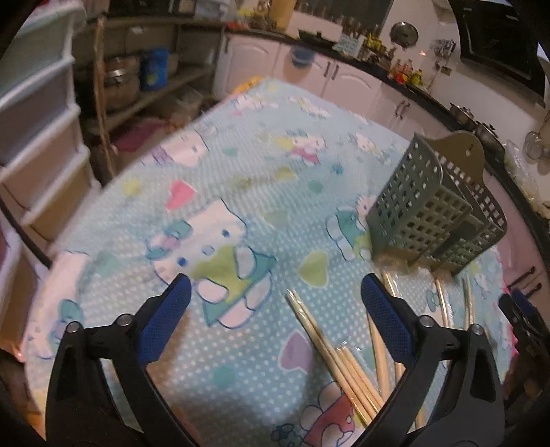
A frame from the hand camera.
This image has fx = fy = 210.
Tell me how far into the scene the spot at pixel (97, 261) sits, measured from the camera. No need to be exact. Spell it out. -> twelve centimetres
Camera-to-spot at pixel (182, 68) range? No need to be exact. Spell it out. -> one hundred two centimetres
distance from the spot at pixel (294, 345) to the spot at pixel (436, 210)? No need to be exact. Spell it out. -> seventeen centimetres
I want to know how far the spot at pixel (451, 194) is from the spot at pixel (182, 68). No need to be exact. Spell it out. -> one hundred fifty centimetres
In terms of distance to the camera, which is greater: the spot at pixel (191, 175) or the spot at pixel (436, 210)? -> the spot at pixel (191, 175)
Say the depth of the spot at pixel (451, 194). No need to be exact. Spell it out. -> fourteen centimetres
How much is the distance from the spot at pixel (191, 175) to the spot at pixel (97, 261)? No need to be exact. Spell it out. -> thirteen centimetres
